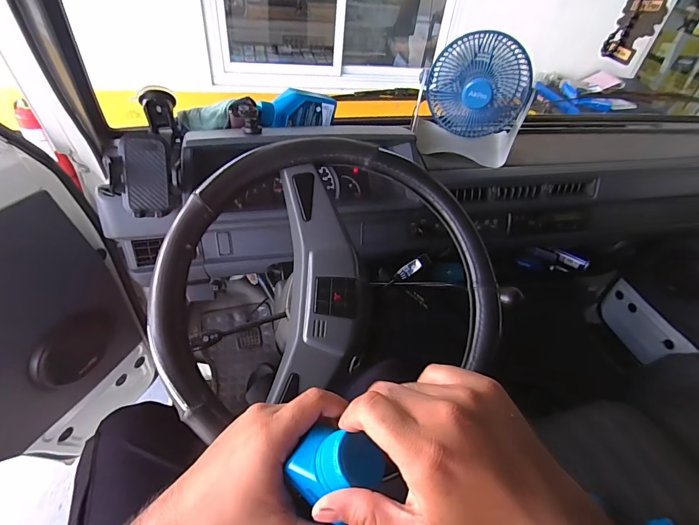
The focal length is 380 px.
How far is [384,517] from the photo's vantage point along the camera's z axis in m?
0.209

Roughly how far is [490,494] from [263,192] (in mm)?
581

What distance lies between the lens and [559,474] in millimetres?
212

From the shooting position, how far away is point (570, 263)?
1.074 metres

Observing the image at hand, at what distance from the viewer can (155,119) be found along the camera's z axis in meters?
0.663

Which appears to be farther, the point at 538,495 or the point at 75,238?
the point at 75,238

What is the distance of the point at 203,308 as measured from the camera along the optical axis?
3.765 feet

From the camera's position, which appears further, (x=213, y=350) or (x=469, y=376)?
(x=213, y=350)

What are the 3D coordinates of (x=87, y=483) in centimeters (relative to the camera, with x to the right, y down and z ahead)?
(-33.7, 28.4, 49.0)

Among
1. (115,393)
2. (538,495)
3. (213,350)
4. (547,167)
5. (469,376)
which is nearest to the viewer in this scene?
(538,495)

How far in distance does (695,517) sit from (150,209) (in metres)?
0.924

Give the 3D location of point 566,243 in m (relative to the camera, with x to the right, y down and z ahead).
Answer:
(0.581, -0.052, 1.023)

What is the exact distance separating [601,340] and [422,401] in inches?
53.50

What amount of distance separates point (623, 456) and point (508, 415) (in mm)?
547

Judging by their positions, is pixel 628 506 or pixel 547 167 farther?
pixel 547 167

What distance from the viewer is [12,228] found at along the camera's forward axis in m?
0.632

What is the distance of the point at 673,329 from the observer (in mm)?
1179

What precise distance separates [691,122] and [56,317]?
1586 mm

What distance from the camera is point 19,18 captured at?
0.413 metres

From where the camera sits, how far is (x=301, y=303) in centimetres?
45.5

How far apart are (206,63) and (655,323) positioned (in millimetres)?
2699

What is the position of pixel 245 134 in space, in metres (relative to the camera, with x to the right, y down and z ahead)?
(-0.159, -0.195, 0.583)

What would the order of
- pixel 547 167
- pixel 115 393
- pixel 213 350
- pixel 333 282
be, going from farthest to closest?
pixel 213 350
pixel 115 393
pixel 547 167
pixel 333 282
